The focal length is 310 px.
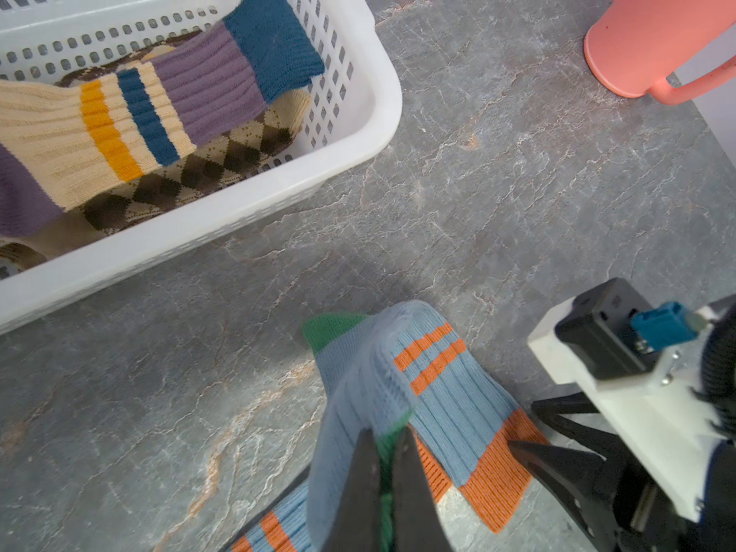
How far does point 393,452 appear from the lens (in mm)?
82

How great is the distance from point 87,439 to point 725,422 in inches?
12.88

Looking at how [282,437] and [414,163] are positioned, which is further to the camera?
[414,163]

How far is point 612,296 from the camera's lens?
13.2cm

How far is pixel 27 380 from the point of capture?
7.65 inches

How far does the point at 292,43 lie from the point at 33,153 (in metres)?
0.16

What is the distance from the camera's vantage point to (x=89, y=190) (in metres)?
0.18

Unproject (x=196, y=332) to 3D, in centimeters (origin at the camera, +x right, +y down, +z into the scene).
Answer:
(-11.7, 3.6, 21.6)

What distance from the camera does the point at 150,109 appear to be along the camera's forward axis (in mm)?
195

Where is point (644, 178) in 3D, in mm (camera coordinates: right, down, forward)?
(293, -96, 317)

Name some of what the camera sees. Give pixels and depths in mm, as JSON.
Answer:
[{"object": "cream striped sock", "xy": [74, 129], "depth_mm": 184}]

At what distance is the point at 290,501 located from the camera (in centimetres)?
20.2

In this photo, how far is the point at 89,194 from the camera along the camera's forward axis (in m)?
0.18

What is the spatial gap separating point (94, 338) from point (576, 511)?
300mm

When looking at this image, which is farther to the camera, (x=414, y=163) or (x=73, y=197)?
(x=414, y=163)

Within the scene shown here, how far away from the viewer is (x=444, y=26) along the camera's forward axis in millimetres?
311

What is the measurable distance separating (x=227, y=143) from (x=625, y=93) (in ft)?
1.35

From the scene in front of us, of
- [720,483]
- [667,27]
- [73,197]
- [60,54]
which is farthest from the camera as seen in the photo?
[667,27]
